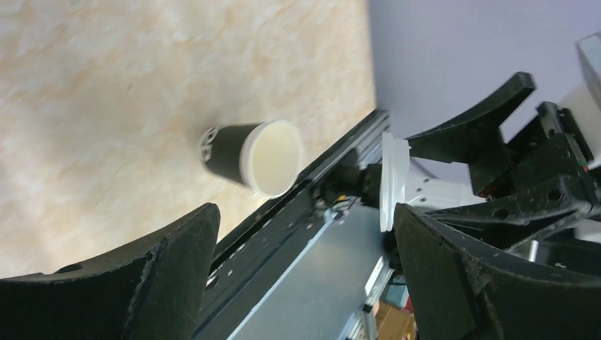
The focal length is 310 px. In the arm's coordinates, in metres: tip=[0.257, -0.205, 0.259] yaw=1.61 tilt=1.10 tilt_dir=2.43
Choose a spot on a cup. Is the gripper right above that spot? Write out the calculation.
Cup: at (251, 157)
Going straight down, the gripper lands at: (100, 164)
Error right in the picture ≈ 0.102 m
Error up in the picture ≈ 0.006 m
Picture right, in the arm's axes = (cos(yaw), sin(yaw)) = (cos(1.61), sin(1.61)) = (-0.039, 0.999)
Picture up, in the arm's axes = (-sin(yaw), cos(yaw)) = (-0.999, -0.039)
Move = error right × picture right + error up × picture up = 0.102 × (-0.039, 0.999) + 0.006 × (-0.999, -0.039) = (-0.010, 0.102) m
Target = tip + move = (0.257, -0.205) + (-0.010, 0.102) = (0.247, -0.103) m
Distance to move = √((-0.010)² + 0.102²) = 0.102 m
Lined up (within 0.02 m)? 0.102 ≥ 0.02, so no
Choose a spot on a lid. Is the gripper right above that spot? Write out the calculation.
Lid: at (394, 180)
Going straight down, the gripper lands at: (100, 164)
Error right in the picture ≈ 0.118 m
Error up in the picture ≈ -0.004 m
Picture right, in the arm's axes = (cos(yaw), sin(yaw)) = (cos(1.61), sin(1.61)) = (-0.039, 0.999)
Picture up, in the arm's axes = (-sin(yaw), cos(yaw)) = (-0.999, -0.039)
Move = error right × picture right + error up × picture up = 0.118 × (-0.039, 0.999) + (-0.004) × (-0.999, -0.039) = (-0.001, 0.118) m
Target = tip + move = (0.257, -0.205) + (-0.001, 0.118) = (0.256, -0.087) m
Distance to move = √((-0.001)² + 0.118²) = 0.118 m
Lined up (within 0.02 m)? 0.118 ≥ 0.02, so no
